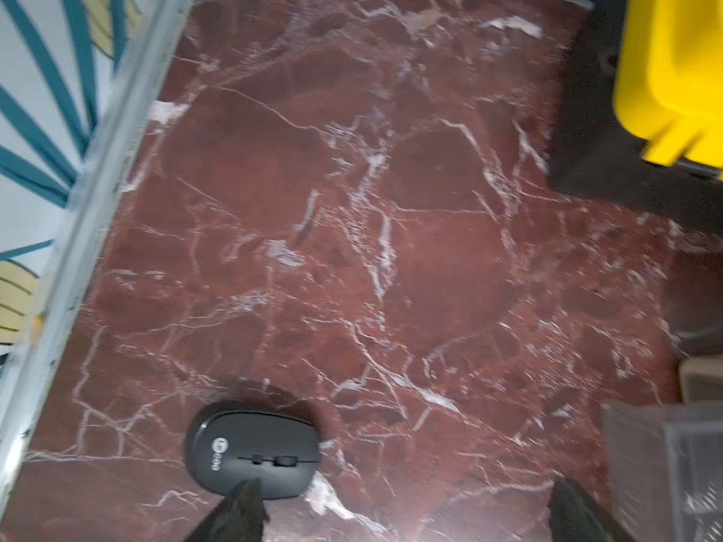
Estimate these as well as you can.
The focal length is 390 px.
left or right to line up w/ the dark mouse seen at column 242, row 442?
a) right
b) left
b) left
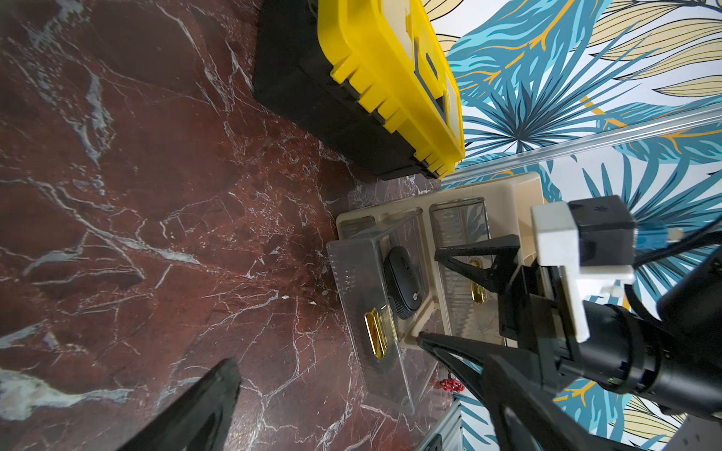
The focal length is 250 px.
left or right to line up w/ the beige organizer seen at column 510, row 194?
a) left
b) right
b) right
